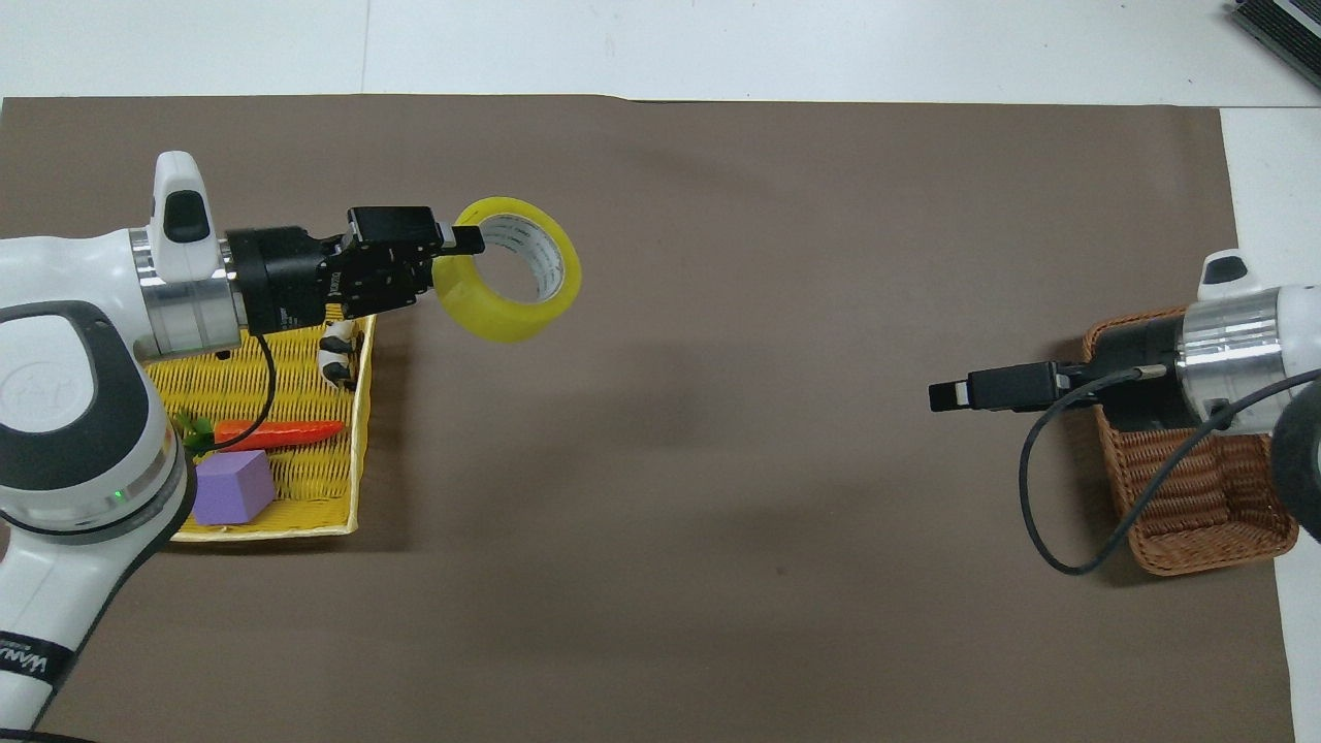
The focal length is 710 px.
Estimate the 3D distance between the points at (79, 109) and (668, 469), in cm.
90.5
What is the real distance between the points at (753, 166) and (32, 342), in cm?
74.8
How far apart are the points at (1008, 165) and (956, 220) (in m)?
0.106
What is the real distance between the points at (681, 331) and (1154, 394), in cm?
52.6
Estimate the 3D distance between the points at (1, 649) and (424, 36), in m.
0.810
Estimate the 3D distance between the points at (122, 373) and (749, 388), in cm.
63.6
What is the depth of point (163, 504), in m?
0.461
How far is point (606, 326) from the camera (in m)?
0.888
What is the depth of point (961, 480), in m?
0.865
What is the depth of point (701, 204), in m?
0.914
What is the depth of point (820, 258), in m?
0.900
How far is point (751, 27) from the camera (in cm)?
95.1
